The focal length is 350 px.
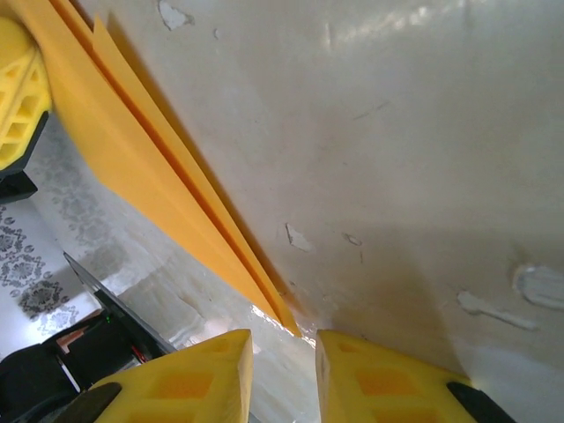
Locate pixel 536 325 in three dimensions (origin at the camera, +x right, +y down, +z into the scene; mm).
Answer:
(36, 16, 49)

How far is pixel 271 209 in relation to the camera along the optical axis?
82 mm

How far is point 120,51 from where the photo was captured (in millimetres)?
95

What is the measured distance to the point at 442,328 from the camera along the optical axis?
0.062 m

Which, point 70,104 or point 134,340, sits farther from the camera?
point 134,340

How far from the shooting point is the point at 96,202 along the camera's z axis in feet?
0.713

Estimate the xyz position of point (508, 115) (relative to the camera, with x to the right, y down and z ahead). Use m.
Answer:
(0.026, -0.011, 0.039)

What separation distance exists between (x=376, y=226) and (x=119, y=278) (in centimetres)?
30.2

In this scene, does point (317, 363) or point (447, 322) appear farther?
point (317, 363)

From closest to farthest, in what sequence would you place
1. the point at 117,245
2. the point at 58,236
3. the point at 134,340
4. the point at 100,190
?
1. the point at 100,190
2. the point at 117,245
3. the point at 134,340
4. the point at 58,236

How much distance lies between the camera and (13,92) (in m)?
0.135

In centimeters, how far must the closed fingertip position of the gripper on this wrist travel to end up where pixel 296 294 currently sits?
1.4

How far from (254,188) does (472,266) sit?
49 millimetres

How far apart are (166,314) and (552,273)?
0.759ft

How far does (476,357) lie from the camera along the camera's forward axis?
6.0cm

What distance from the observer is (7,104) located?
5.34 inches

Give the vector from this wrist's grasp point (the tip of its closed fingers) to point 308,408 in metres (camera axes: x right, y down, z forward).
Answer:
(0.010, 0.039, 0.039)

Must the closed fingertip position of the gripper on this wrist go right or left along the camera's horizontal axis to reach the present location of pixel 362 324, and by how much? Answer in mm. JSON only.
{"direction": "right", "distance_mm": 18}

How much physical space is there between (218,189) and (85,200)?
19.1 centimetres

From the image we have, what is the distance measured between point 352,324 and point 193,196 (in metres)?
0.058

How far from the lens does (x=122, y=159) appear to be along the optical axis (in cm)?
13.2

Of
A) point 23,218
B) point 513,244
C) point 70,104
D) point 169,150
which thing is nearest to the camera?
point 513,244

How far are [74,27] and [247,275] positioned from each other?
0.302 feet

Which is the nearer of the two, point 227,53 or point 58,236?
point 227,53

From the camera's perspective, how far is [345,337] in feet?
0.272

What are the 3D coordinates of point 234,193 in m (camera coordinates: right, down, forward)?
(-0.012, -0.006, 0.090)

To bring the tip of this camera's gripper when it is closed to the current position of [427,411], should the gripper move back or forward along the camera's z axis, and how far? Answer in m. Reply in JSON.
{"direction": "back", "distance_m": 0.036}
